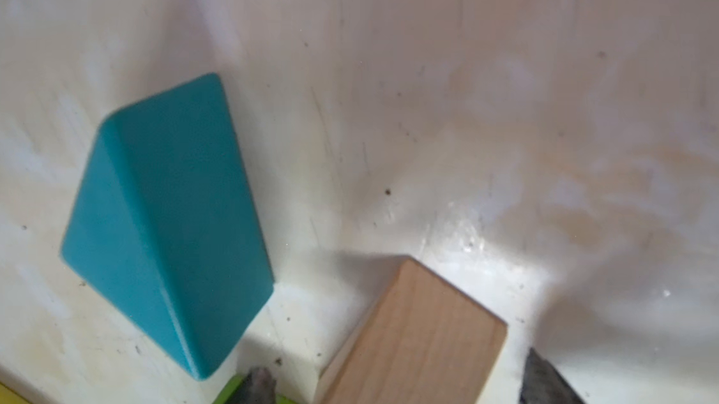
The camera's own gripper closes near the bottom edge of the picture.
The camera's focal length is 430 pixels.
1. the wood block relative to the jaws, all three axes please
(Unit: cm)
About 0.1 centimetres to the right, 1.1 centimetres up and 0.7 centimetres back.
2. How far laterally do the gripper fingers have to travel to be aligned with the teal wedge? (Unit: cm)
4.5 centimetres to the left, approximately.
3. How far to go forward till I'm level with the teal wedge? (Unit: cm)
Roughly 0.5 centimetres.
4. Before grasping, in my camera's picture, do I need to go up or down to point straight at the teal wedge?
I'd say up.
